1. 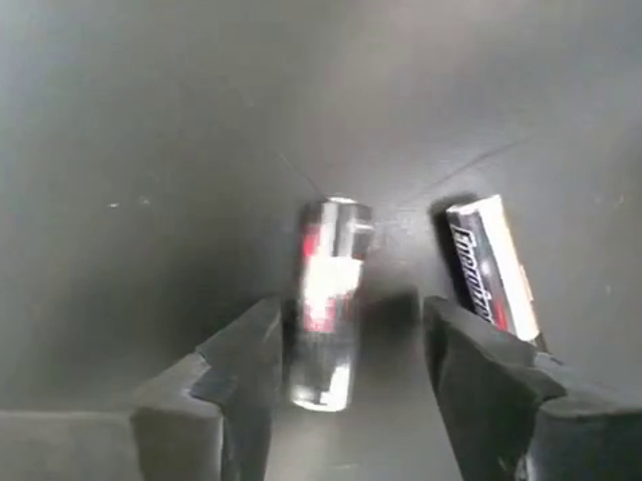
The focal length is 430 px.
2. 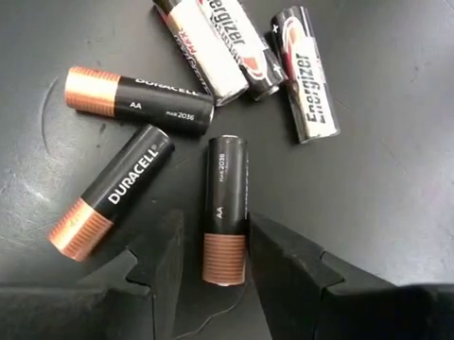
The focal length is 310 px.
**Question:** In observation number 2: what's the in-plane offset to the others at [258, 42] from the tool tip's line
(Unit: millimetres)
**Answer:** 18 right, 62 up

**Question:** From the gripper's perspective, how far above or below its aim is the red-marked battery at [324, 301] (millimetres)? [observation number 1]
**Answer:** 1 up

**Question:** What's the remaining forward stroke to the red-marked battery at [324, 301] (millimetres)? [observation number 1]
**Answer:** 6

